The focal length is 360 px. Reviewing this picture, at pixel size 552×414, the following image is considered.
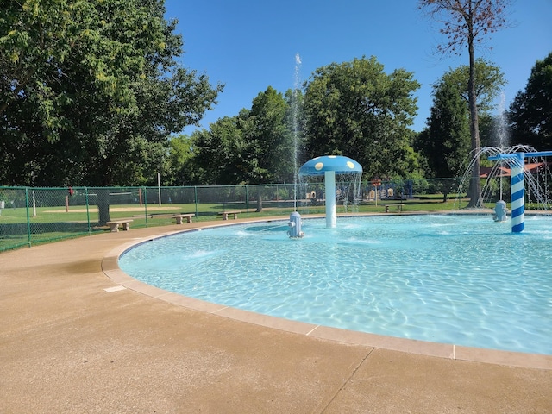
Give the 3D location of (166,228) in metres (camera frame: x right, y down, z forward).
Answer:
(-5.73, 1.10, 18.80)

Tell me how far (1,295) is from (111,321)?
3100 mm

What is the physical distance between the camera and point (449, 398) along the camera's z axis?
2.76m

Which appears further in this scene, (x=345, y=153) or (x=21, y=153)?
(x=345, y=153)

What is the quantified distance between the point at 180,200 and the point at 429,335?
43.3 meters

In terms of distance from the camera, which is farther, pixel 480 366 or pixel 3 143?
pixel 3 143

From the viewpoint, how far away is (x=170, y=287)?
7.53 metres

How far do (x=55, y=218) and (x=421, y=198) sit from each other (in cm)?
4564

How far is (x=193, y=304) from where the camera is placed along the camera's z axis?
5.48 metres

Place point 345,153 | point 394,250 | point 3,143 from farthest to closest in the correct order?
point 345,153
point 3,143
point 394,250

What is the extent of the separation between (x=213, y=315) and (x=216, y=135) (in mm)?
29847

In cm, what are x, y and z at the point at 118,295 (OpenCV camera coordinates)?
(-267, 150, 612)

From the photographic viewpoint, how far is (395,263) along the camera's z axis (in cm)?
927

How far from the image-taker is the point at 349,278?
26.2 feet

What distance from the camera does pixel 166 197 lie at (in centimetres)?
4841

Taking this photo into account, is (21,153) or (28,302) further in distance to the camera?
(21,153)

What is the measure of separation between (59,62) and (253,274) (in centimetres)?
1441

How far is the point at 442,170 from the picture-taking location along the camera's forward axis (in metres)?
42.3

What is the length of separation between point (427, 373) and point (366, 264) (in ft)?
20.5

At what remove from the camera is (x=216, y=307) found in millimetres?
5309

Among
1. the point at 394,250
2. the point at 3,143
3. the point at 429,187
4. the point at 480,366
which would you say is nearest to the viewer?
the point at 480,366

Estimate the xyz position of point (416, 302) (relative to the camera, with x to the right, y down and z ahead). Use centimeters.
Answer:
(236, 161, 608)

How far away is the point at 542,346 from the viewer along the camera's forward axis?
4.31 meters
